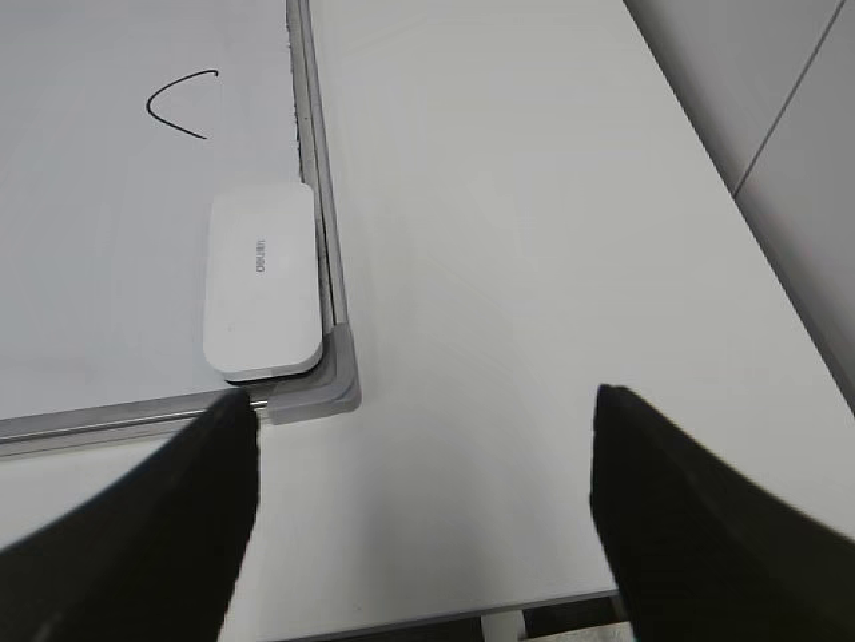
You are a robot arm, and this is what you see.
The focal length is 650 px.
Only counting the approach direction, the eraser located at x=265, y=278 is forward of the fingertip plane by 23.6 cm.
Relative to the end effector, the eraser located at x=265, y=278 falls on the left.
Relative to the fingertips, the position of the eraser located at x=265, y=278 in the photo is higher.
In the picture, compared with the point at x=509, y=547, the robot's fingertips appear higher.
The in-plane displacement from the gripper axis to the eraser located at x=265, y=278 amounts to 8.3 cm to the left and 6.7 cm down.
